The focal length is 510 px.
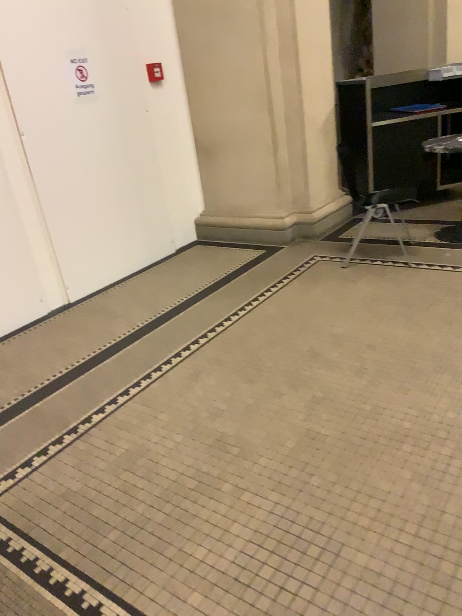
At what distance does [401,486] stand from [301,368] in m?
0.88

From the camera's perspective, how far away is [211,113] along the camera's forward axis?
4430mm

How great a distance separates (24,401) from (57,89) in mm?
2197

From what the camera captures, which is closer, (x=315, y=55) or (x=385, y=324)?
(x=385, y=324)

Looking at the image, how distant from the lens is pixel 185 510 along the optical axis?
1.78m

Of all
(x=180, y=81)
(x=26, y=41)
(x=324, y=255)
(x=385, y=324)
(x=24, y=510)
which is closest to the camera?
(x=24, y=510)

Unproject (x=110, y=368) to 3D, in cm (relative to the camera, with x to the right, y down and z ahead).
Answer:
(-65, 37, 280)

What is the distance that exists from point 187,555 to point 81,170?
2.97 meters

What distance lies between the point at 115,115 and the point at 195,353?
2.21m

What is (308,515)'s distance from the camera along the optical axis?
1.68 metres

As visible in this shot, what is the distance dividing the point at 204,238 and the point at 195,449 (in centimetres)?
303

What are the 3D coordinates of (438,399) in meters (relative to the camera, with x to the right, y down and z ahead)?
(0.87, 0.41, 2.13)

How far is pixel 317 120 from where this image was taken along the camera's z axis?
14.4 feet

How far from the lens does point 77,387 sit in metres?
2.67

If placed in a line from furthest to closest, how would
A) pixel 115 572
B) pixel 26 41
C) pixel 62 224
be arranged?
pixel 62 224 > pixel 26 41 > pixel 115 572

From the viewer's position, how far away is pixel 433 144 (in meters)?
4.60

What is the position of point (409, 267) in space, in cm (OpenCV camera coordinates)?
(124, -24, 353)

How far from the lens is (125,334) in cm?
318

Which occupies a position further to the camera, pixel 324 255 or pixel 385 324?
pixel 324 255

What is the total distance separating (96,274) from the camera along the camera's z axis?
13.2 ft

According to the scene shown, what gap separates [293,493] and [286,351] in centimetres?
101

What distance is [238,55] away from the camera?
408cm
